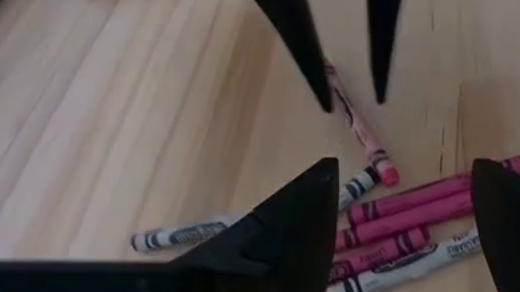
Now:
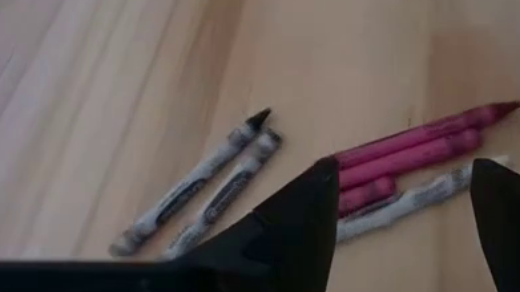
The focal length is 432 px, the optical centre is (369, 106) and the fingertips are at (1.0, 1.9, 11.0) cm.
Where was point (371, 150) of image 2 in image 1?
[404, 200]
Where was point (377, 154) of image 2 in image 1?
[409, 204]
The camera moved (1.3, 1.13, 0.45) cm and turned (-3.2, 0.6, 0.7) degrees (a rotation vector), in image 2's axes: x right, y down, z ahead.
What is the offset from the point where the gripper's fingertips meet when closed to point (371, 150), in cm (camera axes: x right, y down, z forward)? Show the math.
Match in image 1: (404, 200)
Lens distortion: small
With the camera's turn undone = (404, 200) rotated by (3.2, -0.6, -0.7) degrees = (400, 175)
Shift in x = 400 - 371 = 29 px
Pixels from centre = 400 - 369 = 31 px
Depth = (focal length * move right - pixels from centre * move ahead) / shift = (432 * 1.3 - 31 * 0.45) / 29 = (561.6 - 13.95) / 29 = 547.65 / 29 = 18.9 cm
Right of the camera = (x - centre x) * depth / focal length = (371 - 369) * 18.9 / 432 = 0.1 cm
Down from the camera = (y - centre y) * depth / focal length = (150 - 106) * 18.9 / 432 = 1.9 cm
Offset = (right, down, depth) - fingertips = (0.1, 1.9, 18.9) - (1.0, 1.9, 11.0) = (-0.9, 0.0, 7.9) cm
Would closing now pinch that exact spot? no
